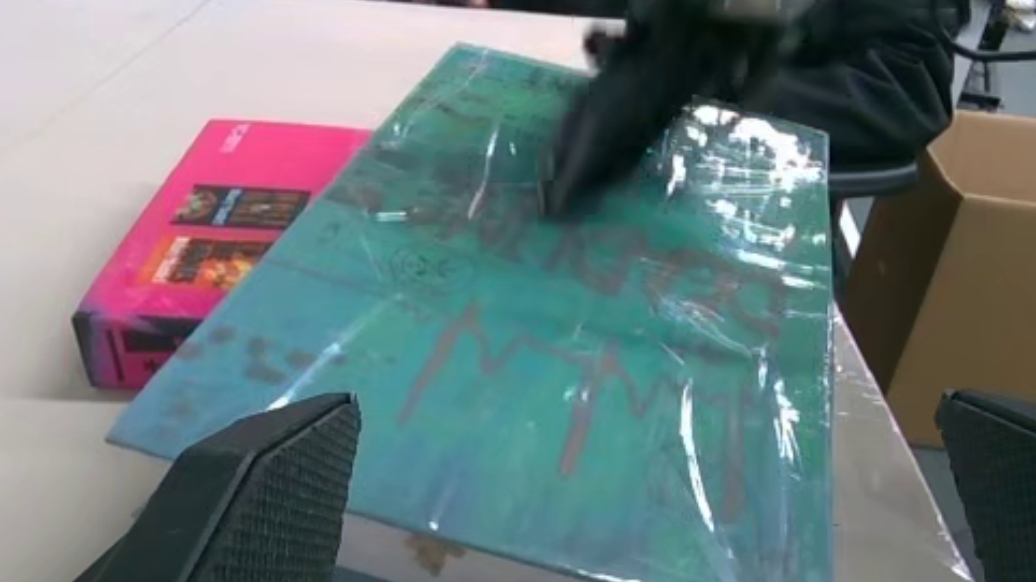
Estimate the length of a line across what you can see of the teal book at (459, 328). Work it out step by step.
Actual span: about 16.3 cm
Endpoints: (251, 272), (830, 429)
Span in the image = sqrt((830 - 251)^2 + (429 - 272)^2) = 600 px
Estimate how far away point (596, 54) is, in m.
0.309
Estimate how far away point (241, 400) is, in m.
0.200
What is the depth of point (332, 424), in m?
0.092
